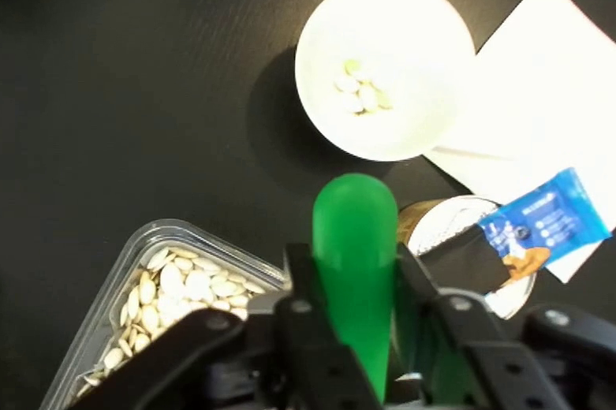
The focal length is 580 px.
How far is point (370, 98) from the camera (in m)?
0.414
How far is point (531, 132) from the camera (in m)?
0.431
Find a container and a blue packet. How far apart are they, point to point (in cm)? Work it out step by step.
Container: pixel (163, 233), depth ≈ 35.0 cm
Blue packet: pixel (548, 224), depth ≈ 35.6 cm
Gap across the image ≈ 23.6 cm
Depth gap = 35.6 − 35.0 = 0.6 cm
Total distance = √(gap across the image² + depth gap²) = √(23.6² + 0.6²) = 23.6 cm
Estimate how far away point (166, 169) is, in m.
0.415
